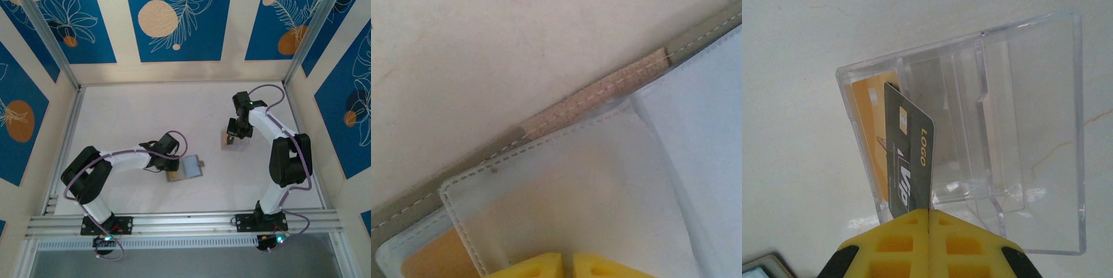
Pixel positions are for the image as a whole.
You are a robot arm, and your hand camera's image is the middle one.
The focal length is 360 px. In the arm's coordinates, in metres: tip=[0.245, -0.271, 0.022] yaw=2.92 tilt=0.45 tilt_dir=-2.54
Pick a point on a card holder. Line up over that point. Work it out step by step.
Card holder: at (650, 174)
Where the gripper would land: (555, 256)
Gap right in the image ≈ 0.027 m
Gap up in the image ≈ 0.022 m
Image right, in the arm's axes = (cos(yaw), sin(yaw)) = (cos(2.92), sin(2.92)) = (-0.976, 0.220)
Image up, in the arm's axes = (-sin(yaw), cos(yaw)) = (-0.220, -0.976)
Move = gap right · image right + gap up · image up = 0.027 · (-0.976, 0.220) + 0.022 · (-0.220, -0.976) = (-0.031, -0.016) m
New position = tip + move = (0.245, -0.271) + (-0.031, -0.016) = (0.214, -0.287) m
Length of the move = √((-0.031)² + (-0.016)²) = 0.035 m
Lined up to begin with (within 0.02 m)? 0.035 ≥ 0.02, so no
